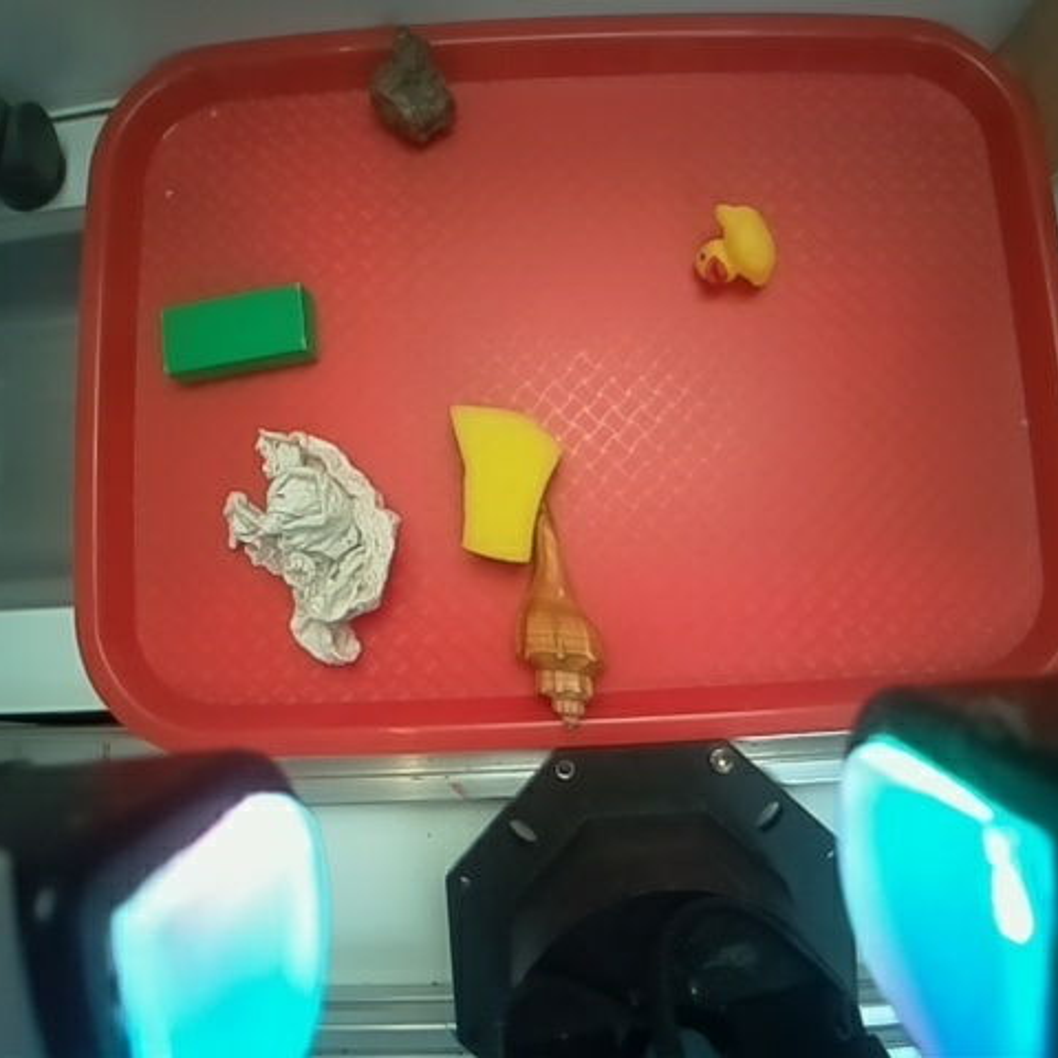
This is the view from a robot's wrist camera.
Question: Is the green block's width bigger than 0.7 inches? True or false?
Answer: True

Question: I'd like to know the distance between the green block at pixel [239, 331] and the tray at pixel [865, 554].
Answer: Approx. 11.1 inches

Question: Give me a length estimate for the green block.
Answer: Approx. 2.6 inches

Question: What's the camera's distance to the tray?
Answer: Approx. 12.2 inches

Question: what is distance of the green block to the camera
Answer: Approx. 11.9 inches

